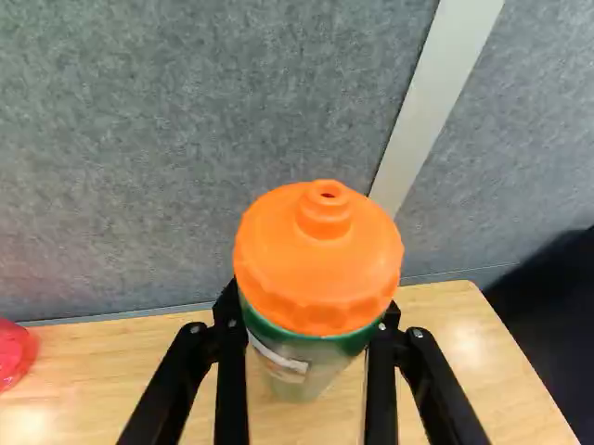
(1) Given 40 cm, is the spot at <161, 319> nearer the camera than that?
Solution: Yes.
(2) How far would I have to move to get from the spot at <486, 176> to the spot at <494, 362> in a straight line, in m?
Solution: Roughly 0.214 m.
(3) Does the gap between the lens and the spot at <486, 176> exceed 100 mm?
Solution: Yes.
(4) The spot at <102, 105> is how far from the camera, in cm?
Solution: It's 12.4 cm away.
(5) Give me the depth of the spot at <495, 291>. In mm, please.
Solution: The depth is 464 mm.
